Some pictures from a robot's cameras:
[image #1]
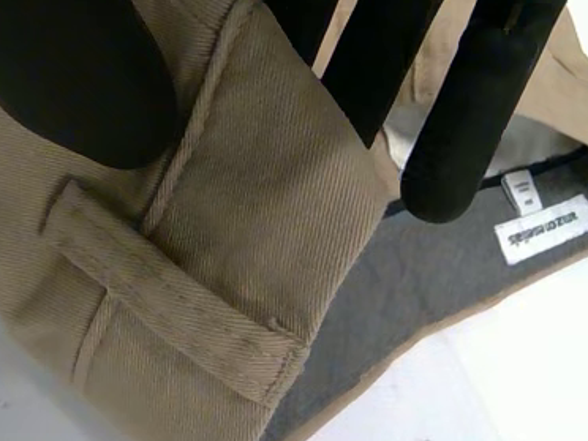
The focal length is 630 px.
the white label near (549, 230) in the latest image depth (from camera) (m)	0.289
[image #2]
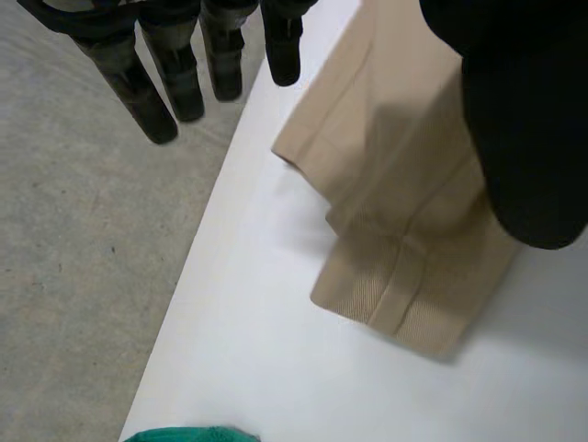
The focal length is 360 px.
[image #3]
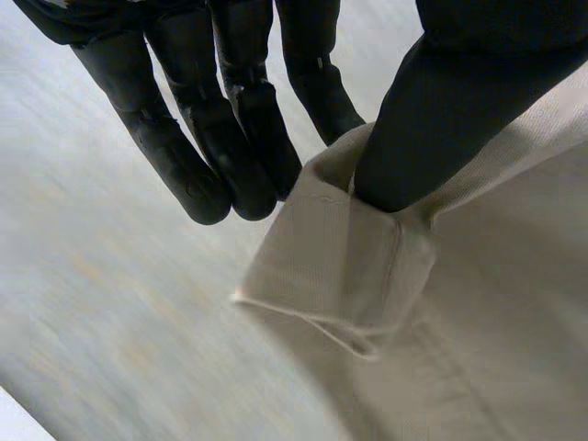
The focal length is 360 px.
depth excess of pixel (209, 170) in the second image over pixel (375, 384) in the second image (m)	0.389
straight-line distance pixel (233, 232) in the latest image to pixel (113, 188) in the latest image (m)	0.237
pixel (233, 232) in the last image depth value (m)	0.686
